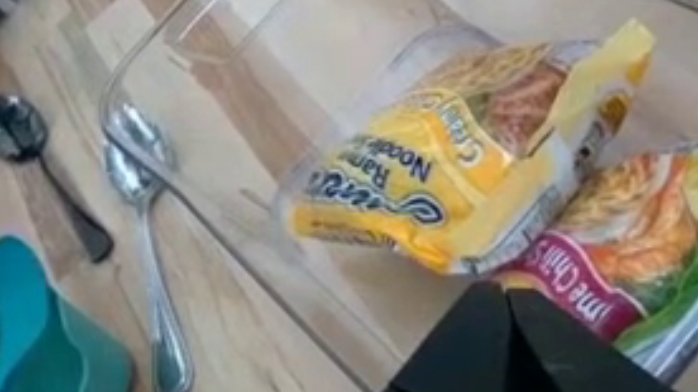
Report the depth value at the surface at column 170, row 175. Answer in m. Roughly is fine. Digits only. 0.47
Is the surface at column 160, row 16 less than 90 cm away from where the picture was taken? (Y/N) Y
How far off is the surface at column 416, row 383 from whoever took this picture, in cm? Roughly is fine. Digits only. 8
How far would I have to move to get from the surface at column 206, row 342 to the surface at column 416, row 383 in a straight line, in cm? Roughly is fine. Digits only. 34
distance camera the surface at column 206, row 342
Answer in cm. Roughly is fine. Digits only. 40
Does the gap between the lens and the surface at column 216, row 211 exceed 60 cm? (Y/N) N
